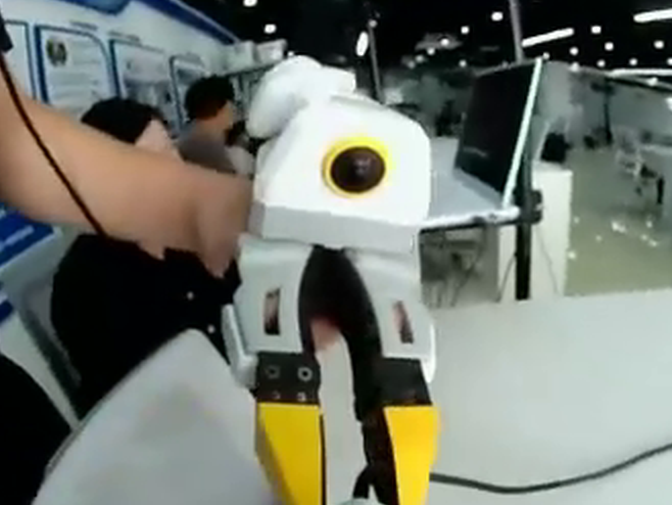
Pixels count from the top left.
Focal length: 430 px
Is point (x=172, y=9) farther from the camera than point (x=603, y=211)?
no
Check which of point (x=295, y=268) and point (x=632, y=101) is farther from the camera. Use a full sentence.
Given point (x=295, y=268) and point (x=632, y=101), the farther one from the lens is point (x=632, y=101).
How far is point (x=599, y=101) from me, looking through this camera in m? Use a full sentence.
The depth of point (x=599, y=101) is 4.62 meters.
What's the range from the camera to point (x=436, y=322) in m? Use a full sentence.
The camera sees point (x=436, y=322) at a depth of 0.62 meters.
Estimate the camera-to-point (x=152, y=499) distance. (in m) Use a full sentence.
Point (x=152, y=499) sits 0.25 meters from the camera.
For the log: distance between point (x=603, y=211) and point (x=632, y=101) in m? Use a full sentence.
In the real scene, point (x=603, y=211) and point (x=632, y=101) are separated by 2.06 meters, point to point.
